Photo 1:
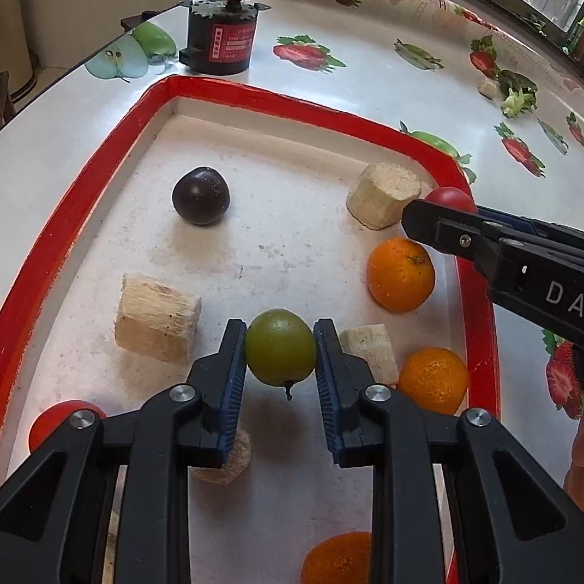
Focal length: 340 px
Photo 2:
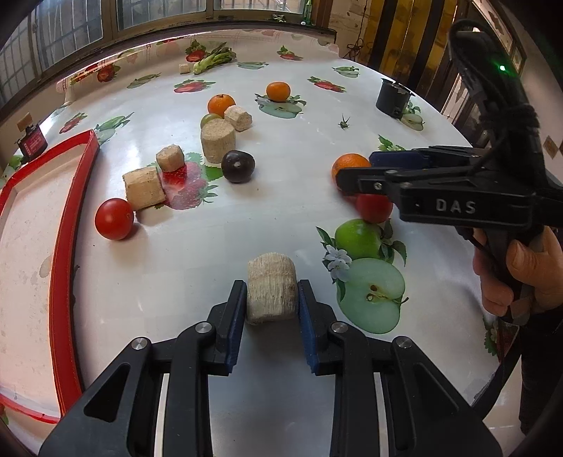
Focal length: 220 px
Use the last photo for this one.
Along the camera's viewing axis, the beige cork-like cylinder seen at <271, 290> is one hundred six millimetres out.
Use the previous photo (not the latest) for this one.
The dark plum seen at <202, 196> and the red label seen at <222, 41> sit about one hundred fifty-eight millimetres from each other.
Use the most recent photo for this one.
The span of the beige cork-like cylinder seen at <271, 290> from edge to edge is twenty-six millimetres.
